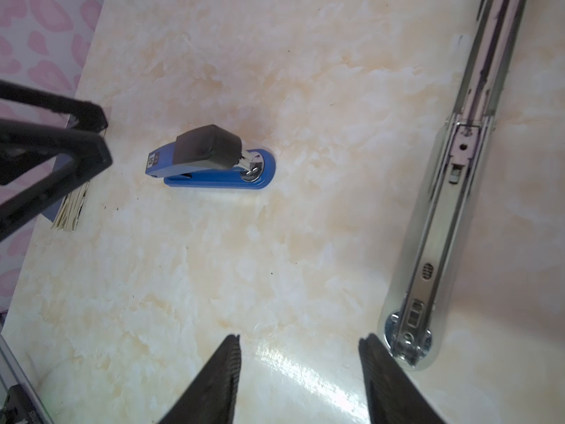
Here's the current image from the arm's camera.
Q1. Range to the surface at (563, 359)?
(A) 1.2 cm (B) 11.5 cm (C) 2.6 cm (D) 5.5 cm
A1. B

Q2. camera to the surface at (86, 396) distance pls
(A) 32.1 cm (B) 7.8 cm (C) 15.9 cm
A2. A

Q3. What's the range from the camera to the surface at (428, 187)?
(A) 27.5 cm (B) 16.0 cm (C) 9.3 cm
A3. B

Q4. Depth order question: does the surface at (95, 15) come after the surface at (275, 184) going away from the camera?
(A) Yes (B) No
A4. A

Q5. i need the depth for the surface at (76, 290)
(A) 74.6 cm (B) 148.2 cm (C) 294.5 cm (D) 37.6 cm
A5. D

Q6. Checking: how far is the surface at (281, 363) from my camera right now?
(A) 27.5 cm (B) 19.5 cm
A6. B

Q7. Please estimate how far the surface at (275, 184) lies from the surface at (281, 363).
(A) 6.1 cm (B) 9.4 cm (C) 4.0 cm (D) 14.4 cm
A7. D

